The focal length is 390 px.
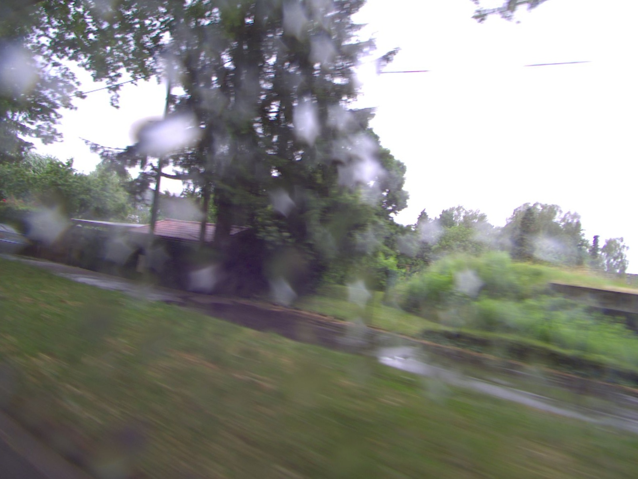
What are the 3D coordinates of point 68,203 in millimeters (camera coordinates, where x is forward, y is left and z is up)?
(31029, 19559, 2662)

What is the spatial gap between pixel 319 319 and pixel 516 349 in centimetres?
508

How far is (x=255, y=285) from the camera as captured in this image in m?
14.1

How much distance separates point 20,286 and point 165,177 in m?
8.62

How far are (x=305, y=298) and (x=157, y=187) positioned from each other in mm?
7054

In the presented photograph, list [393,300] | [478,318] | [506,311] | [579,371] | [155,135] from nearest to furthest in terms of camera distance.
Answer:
[579,371]
[506,311]
[478,318]
[155,135]
[393,300]

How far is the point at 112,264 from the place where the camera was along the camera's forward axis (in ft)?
56.6

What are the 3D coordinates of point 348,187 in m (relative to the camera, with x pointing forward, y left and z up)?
(14.77, -1.10, 1.89)

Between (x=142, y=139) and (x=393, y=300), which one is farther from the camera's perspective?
(x=393, y=300)

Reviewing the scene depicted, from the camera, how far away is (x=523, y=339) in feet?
30.3

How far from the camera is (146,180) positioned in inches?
605

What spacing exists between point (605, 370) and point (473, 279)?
7453 millimetres

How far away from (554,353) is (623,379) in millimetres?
1281

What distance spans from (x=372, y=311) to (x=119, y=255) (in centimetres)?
1098

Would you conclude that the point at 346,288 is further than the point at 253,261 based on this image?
Yes

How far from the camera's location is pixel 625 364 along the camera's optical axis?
821cm

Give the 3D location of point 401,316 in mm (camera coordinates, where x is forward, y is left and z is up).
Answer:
(14362, -3041, -2724)

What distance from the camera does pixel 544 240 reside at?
56.4 meters

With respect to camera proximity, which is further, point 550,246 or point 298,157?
point 550,246

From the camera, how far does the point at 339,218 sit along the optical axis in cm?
1351

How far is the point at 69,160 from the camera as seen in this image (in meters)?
26.5

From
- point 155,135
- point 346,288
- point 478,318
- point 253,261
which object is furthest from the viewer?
point 346,288

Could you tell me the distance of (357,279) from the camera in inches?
1106
